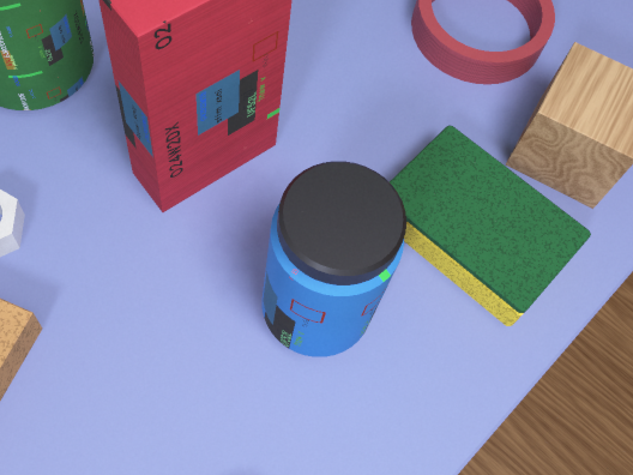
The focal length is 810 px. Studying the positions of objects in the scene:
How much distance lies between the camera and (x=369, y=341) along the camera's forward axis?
0.47 metres

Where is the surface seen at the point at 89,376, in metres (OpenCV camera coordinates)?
(-0.126, 0.077, 0.444)

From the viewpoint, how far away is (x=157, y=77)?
37.7 centimetres

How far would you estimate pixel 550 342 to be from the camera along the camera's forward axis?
48.3 cm

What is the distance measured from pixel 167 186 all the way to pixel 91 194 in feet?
0.19

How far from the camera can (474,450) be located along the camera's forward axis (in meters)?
0.45

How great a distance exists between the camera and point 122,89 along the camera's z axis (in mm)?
411

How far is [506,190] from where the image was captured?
490mm

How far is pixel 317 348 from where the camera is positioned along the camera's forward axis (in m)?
0.44

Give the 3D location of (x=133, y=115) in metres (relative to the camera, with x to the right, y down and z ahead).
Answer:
(-0.096, -0.064, 0.422)

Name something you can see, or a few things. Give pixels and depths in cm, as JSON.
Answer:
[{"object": "block", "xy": [588, 126], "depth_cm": 47.7}, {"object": "jar", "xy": [331, 257], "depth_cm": 35.9}]

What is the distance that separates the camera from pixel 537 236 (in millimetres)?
479
